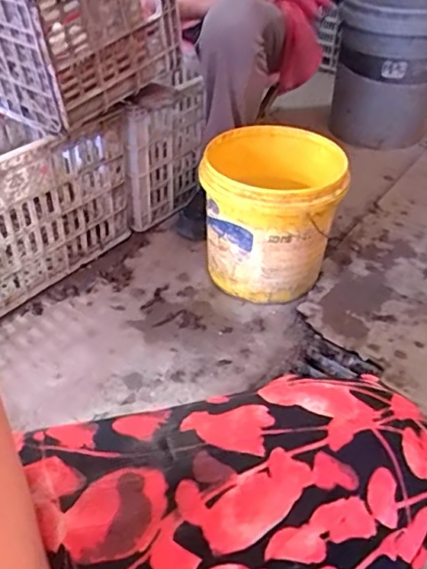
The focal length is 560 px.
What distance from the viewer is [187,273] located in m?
1.212

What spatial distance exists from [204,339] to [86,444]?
0.723 m

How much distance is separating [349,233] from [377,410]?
3.517 ft

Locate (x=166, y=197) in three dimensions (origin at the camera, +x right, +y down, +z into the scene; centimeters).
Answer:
(-11.7, -21.3, 137.1)

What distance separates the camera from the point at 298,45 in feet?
4.252

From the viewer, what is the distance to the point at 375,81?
1585 millimetres

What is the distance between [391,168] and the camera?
1.584m

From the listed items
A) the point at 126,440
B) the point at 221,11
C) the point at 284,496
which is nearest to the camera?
the point at 284,496

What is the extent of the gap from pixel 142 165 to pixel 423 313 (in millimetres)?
668

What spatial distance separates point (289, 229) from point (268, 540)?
76.3 centimetres

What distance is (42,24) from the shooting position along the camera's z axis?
841 millimetres

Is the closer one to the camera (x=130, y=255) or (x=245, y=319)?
(x=245, y=319)

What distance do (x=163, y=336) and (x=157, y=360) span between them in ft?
0.211

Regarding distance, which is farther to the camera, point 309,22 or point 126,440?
point 309,22

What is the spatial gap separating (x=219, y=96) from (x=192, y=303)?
1.541ft

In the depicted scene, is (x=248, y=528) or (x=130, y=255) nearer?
(x=248, y=528)

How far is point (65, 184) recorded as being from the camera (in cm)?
109.9

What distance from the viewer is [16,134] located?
1363 millimetres

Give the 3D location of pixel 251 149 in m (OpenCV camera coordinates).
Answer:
(0.081, -0.295, 1.235)

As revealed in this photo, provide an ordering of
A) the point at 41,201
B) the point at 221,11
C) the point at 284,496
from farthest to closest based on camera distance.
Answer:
the point at 221,11, the point at 41,201, the point at 284,496

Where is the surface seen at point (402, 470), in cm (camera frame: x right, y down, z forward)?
(9.6, 9.4, 28.8)

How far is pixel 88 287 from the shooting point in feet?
3.797

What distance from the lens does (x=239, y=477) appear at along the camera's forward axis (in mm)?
286
